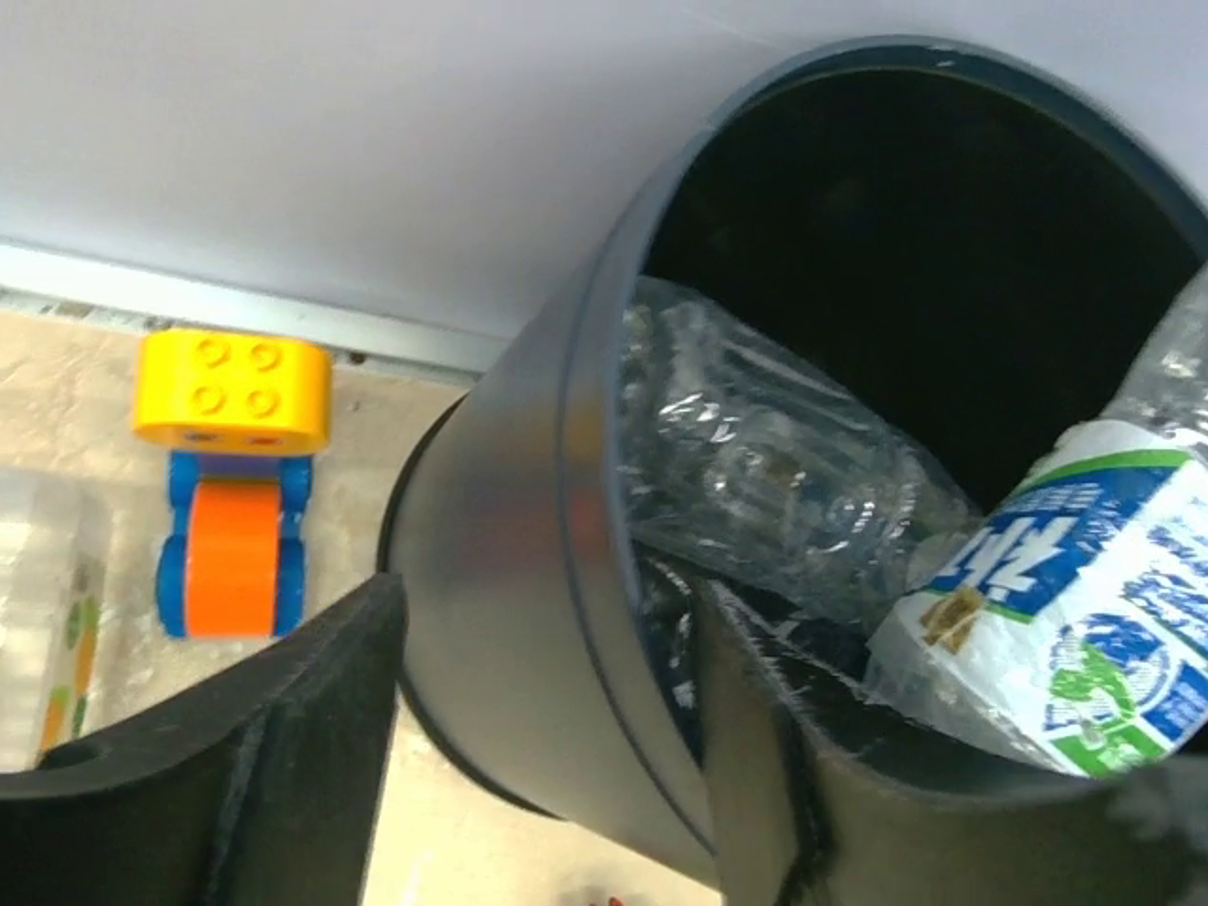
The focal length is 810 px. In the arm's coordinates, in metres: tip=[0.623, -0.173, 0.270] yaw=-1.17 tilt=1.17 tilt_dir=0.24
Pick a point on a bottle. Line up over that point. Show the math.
Bottle: at (1144, 570)
Spot straight below the gripper: (374, 662)
Offset right in the picture ≈ 0.131 m
Offset up in the picture ≈ 0.009 m
Picture right, in the arm's axes = (cos(yaw), sin(yaw)) = (cos(-1.17), sin(-1.17)) = (0.390, -0.921)
Picture up, in the arm's axes = (-sin(yaw), cos(yaw)) = (0.921, 0.390)
Move = offset right × picture right + offset up × picture up = 0.131 × (0.390, -0.921) + 0.009 × (0.921, 0.390) = (0.059, -0.117) m
New position = tip + move = (0.623, -0.173) + (0.059, -0.117) = (0.682, -0.290) m
Length of the move = √(0.059² + (-0.117)²) = 0.131 m
Lined up to begin with (within 0.02 m)? 0.131 ≥ 0.02, so no
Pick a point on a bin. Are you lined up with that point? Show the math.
Bin: at (912, 208)
Spot straight below the gripper: (374, 662)
Offset right in the picture ≈ 0.130 m
Offset up in the picture ≈ 0.133 m
Picture right, in the arm's axes = (cos(yaw), sin(yaw)) = (cos(-1.17), sin(-1.17)) = (0.390, -0.921)
Picture up, in the arm's axes = (-sin(yaw), cos(yaw)) = (0.921, 0.390)
Move = offset right × picture right + offset up × picture up = 0.130 × (0.390, -0.921) + 0.133 × (0.921, 0.390) = (0.173, -0.068) m
New position = tip + move = (0.623, -0.173) + (0.173, -0.068) = (0.796, -0.241) m
Length of the move = √(0.173² + (-0.068)²) = 0.186 m
Lined up (within 0.02 m)? 0.186 ≥ 0.02, so no
